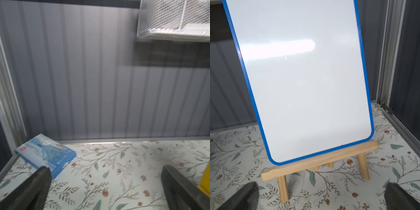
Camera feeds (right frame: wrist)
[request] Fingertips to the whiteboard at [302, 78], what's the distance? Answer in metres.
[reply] 0.179 m
